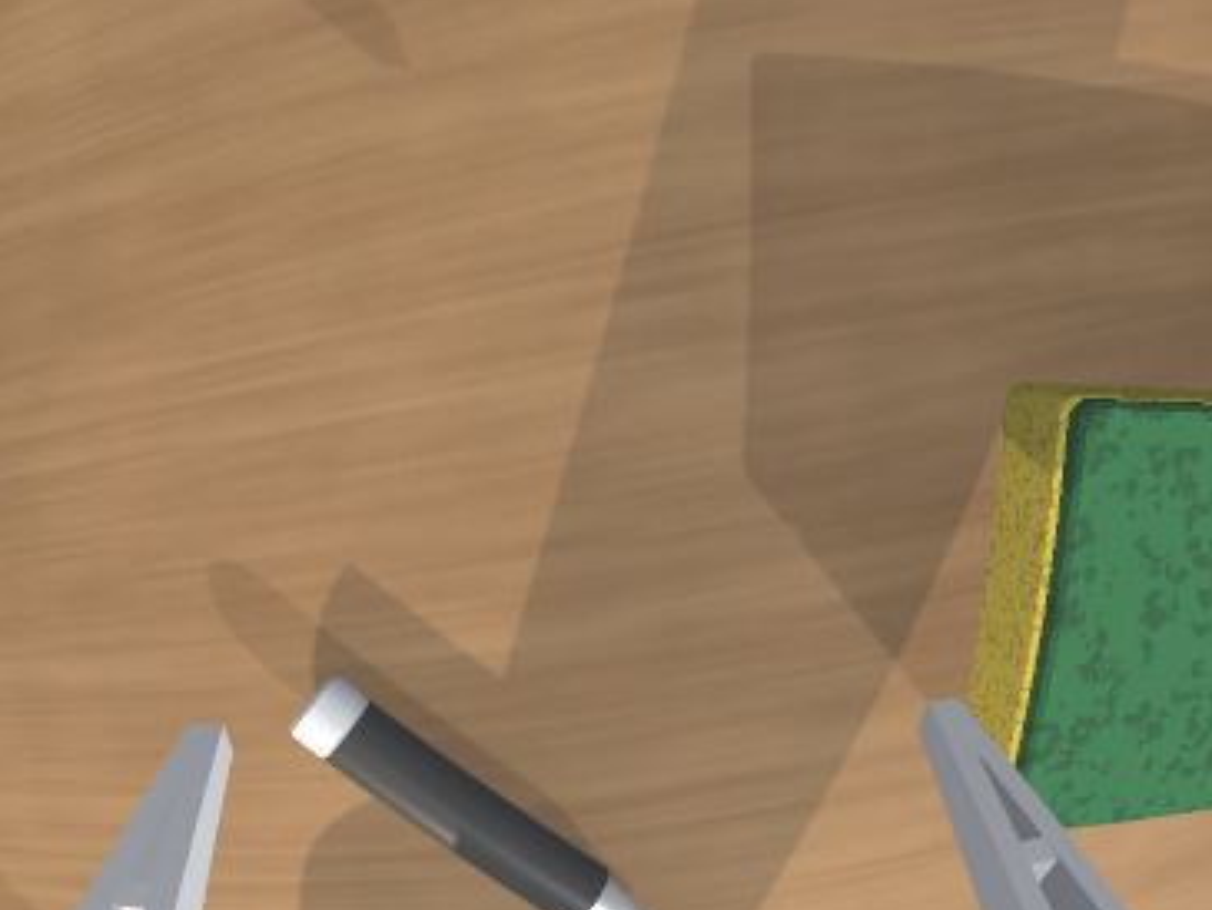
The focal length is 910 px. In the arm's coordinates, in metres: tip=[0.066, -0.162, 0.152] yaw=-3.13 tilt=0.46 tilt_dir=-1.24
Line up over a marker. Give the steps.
Marker: at (469, 815)
Where the gripper would land: (607, 582)
Gap right in the picture ≈ -0.025 m
Gap up in the picture ≈ -0.044 m
Picture right, in the arm's axes = (cos(yaw), sin(yaw)) = (cos(-3.13), sin(-3.13)) = (-1.000, -0.012)
Picture up, in the arm's axes = (-sin(yaw), cos(yaw)) = (0.012, -1.000)
Move = gap right × picture right + gap up × picture up = -0.025 × (-1.000, -0.012) + (-0.044) × (0.012, -1.000) = (0.024, 0.044) m
Goal = tip + move = (0.066, -0.162) + (0.024, 0.044) = (0.090, -0.118) m
Distance to move = √(0.024² + 0.044²) = 0.050 m
Lined up before moving (within 0.02 m)? 0.050 ≥ 0.02, so no
